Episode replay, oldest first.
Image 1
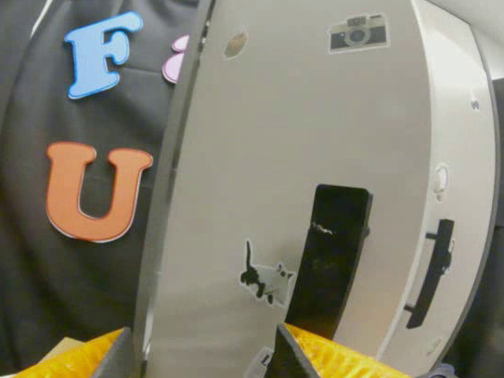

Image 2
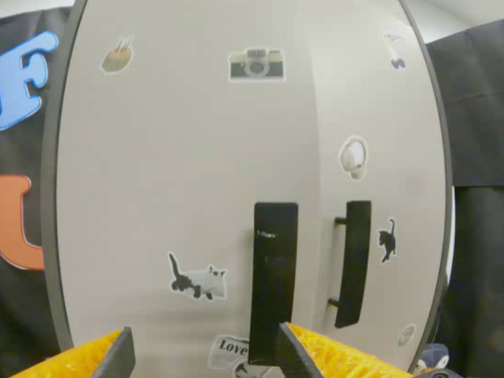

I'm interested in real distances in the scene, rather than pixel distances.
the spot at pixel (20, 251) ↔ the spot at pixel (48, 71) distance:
627 mm.
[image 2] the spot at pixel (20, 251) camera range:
630 mm.
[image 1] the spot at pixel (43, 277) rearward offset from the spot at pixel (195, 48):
377 mm.
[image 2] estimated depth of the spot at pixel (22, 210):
645 mm.
